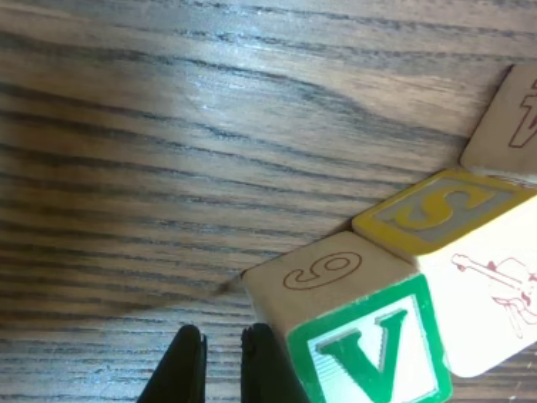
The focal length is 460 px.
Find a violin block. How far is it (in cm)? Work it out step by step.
Position in the image: (463, 225)
Edge pixels: (429, 179), (528, 344)
Size in pixels = √((528 − 429)² + (344 − 179)²) = 192 px
True size ≈ 4.1 cm
Distance from the camera = focal length × true size ÷ size in pixels = 460 × 4.1 ÷ 192 = 9.8 cm
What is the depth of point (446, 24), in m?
0.111
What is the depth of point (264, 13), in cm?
10.2
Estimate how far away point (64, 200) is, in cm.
10.0
